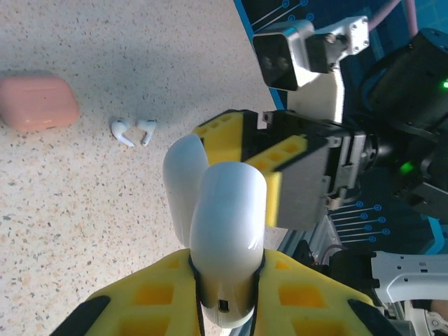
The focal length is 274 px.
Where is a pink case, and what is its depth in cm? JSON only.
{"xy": [38, 103], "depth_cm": 22.0}
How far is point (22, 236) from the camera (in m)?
0.207
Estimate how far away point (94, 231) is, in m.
0.251
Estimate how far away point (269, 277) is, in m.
0.070
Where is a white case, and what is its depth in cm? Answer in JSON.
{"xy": [228, 231], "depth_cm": 6.7}
